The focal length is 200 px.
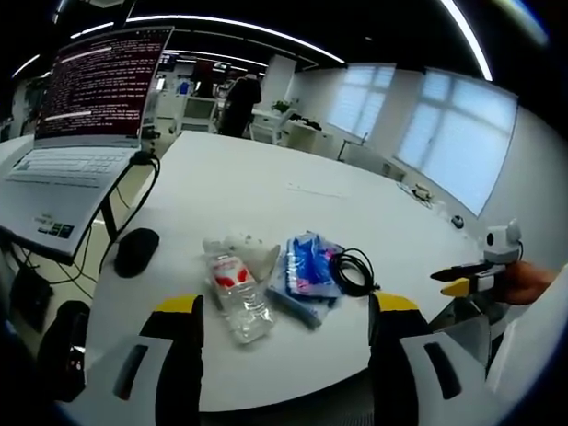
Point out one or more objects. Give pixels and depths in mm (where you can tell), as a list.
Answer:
- black mouse (136, 251): 238 mm
- clear plastic bottle (237, 294)
- blue packet (306, 269): 337 mm
- white tabletop (262, 181): 651 mm
- coiled black cable (353, 270)
- open laptop (78, 131)

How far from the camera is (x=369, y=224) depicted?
62.7 centimetres

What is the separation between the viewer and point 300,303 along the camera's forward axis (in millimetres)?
284

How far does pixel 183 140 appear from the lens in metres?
0.804

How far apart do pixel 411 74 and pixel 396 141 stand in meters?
1.395

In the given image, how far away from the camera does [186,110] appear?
1.944 metres

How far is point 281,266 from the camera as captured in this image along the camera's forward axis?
336mm

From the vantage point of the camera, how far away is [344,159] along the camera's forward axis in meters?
3.368

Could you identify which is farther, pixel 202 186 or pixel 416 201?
pixel 416 201

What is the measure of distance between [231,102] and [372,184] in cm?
226.3

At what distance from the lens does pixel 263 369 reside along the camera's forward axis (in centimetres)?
18.6

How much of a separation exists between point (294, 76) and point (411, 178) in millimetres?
5485

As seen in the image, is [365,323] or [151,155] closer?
[151,155]

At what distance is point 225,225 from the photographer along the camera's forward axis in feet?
1.323

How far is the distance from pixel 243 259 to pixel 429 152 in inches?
117.55

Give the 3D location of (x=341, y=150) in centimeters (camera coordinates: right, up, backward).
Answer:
(106.8, 117.3, -340.9)

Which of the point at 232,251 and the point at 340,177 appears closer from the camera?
the point at 232,251

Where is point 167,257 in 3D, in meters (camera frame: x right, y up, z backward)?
(-0.199, -0.075, -0.282)
